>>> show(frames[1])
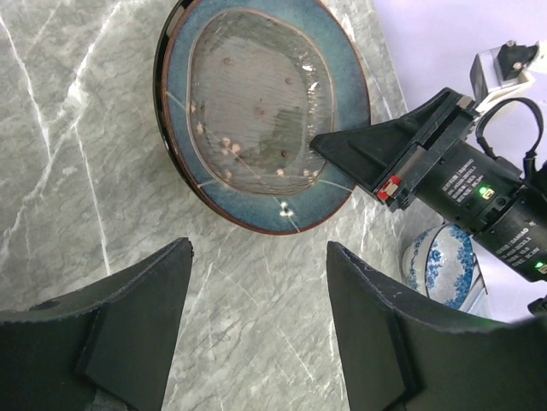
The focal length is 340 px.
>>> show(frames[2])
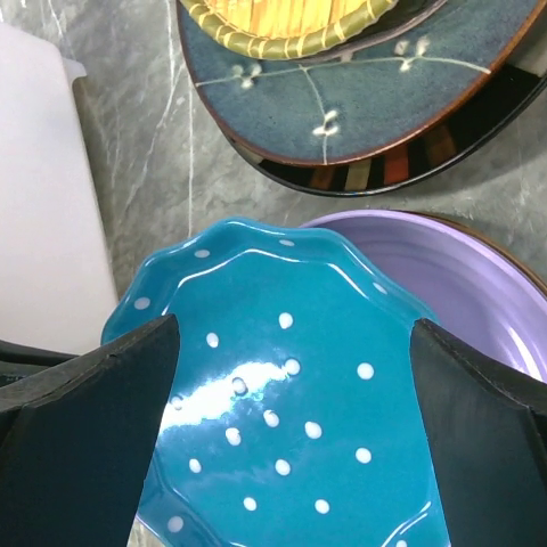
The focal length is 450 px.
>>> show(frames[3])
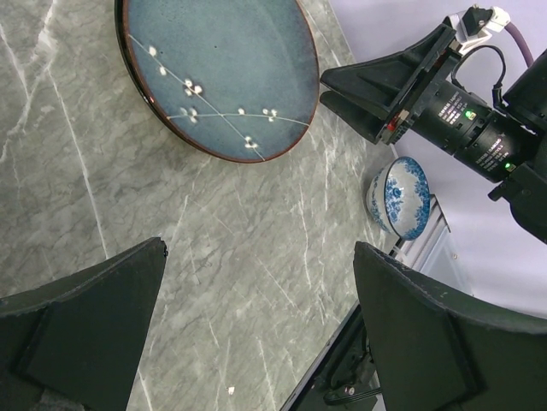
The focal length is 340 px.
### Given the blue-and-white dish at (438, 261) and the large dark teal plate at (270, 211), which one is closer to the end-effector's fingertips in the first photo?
large dark teal plate

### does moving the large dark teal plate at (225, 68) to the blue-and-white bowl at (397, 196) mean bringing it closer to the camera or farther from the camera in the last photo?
farther

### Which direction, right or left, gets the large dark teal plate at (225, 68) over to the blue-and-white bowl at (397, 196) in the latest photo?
right

